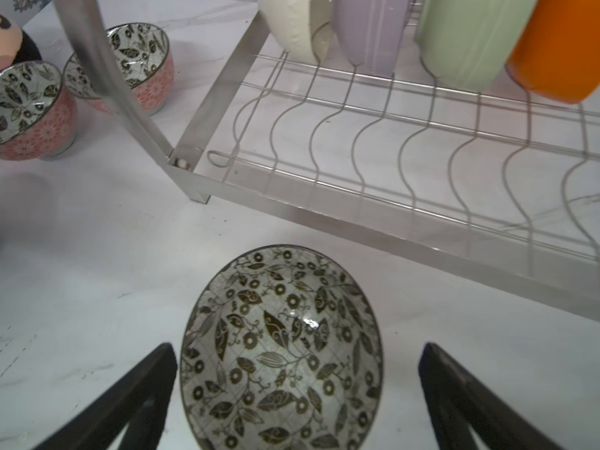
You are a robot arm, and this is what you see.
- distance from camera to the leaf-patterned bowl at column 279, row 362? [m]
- Approximately 0.193 meters
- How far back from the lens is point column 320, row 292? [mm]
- Approximately 194 millimeters
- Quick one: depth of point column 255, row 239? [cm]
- Approximately 23.5 centimeters
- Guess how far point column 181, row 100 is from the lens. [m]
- Approximately 0.309 meters
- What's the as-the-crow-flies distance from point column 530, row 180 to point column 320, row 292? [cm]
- Approximately 21.4 centimeters
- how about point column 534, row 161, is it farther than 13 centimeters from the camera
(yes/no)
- Yes
